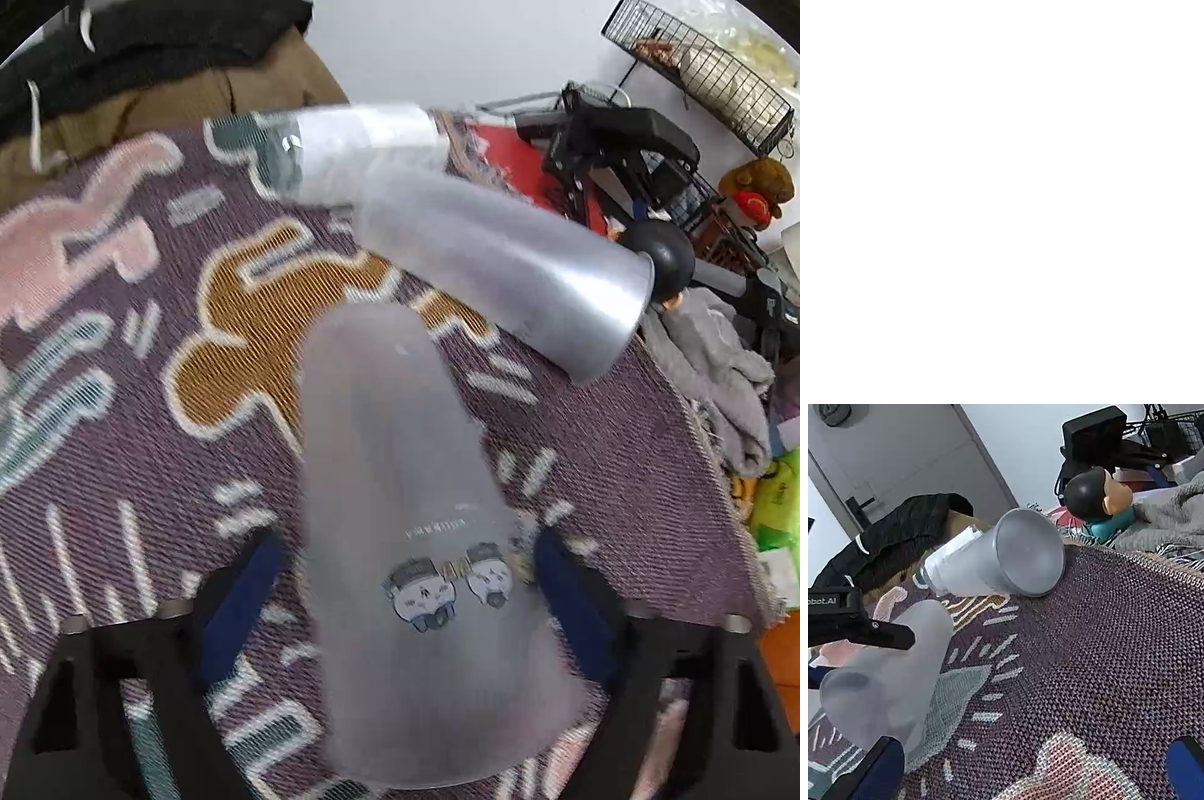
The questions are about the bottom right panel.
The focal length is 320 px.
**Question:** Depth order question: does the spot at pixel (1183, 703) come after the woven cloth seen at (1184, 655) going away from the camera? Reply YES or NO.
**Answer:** NO

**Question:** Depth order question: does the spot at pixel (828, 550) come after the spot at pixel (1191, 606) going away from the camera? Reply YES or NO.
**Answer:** YES

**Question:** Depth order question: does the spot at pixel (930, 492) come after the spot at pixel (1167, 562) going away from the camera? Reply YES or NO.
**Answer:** YES

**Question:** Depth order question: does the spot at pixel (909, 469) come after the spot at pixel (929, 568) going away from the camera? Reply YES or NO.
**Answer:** YES

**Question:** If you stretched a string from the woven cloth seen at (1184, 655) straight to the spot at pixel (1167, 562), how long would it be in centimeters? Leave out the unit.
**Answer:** 8.3

